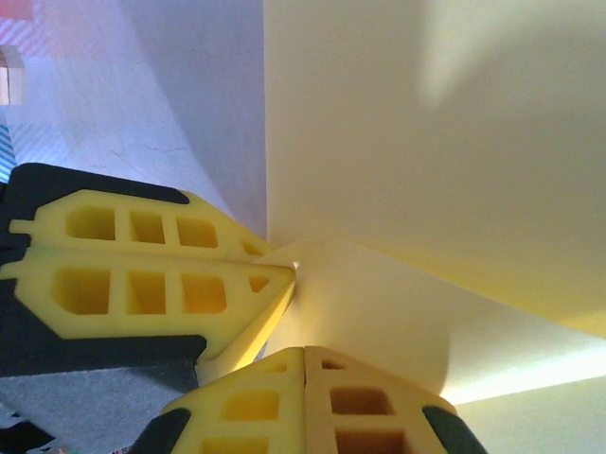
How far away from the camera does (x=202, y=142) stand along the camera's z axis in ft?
0.428

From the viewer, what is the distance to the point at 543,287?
0.062m

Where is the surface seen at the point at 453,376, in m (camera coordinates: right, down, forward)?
(0.029, 0.028, 0.070)

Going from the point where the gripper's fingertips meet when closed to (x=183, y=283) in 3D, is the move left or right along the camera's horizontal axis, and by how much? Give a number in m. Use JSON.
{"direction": "left", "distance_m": 0.028}

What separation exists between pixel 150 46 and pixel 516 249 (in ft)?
0.470

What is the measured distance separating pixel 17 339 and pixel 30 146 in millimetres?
404

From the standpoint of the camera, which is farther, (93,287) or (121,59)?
(121,59)

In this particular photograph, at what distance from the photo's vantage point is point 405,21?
68 millimetres

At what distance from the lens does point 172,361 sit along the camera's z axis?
2.73 inches

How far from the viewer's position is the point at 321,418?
6.0 centimetres

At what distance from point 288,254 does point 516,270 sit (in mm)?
56

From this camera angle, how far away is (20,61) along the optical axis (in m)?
0.318

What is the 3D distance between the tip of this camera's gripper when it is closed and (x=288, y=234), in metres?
0.037

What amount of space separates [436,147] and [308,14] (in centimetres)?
4.3

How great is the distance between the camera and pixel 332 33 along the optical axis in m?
0.080

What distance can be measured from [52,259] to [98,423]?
0.036m

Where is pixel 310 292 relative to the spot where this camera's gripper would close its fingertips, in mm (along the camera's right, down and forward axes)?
(1, -18, 5)

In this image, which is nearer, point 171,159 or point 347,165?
point 347,165

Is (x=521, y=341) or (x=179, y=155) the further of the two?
(x=179, y=155)

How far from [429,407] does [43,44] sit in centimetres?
31.8

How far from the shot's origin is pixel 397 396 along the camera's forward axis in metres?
0.066

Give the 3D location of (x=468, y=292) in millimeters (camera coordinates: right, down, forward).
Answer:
(31, 12, 68)

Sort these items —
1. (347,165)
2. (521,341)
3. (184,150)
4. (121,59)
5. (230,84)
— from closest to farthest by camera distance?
(521,341) < (347,165) < (230,84) < (184,150) < (121,59)

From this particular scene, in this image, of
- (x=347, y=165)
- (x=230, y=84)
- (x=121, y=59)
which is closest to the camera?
(x=347, y=165)

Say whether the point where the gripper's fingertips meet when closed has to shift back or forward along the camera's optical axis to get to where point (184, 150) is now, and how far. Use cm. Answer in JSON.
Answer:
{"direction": "forward", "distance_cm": 4.8}

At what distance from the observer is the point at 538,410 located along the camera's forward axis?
2.63 inches

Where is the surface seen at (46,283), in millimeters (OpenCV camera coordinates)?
(-48, 10, 70)
